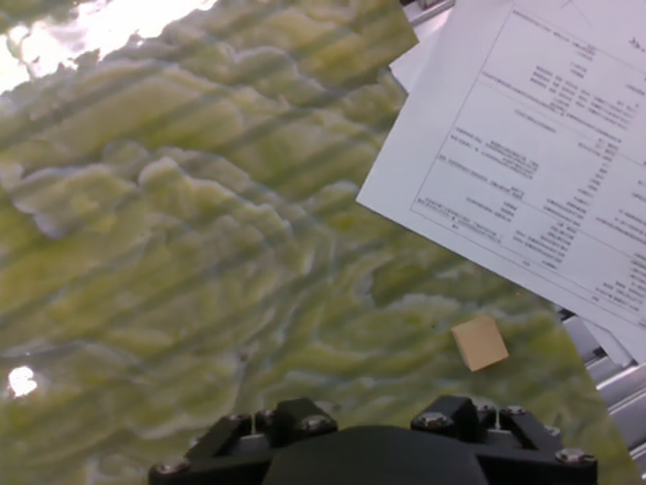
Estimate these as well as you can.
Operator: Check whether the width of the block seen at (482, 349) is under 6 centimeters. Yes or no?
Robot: Yes.
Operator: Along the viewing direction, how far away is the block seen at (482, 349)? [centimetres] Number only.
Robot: 46.8
